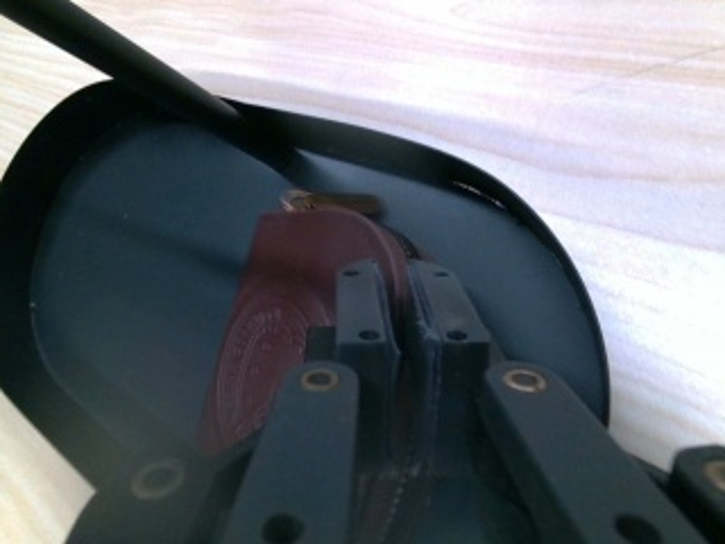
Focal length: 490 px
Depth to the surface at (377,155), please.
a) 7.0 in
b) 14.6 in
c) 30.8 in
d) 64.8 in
a)
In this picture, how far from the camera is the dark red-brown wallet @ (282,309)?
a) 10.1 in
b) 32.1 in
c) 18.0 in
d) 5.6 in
d)
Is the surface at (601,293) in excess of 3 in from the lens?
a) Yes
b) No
a)
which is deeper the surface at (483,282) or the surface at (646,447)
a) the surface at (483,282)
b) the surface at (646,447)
a)
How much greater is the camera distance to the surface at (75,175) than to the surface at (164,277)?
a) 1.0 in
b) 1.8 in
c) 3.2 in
b)
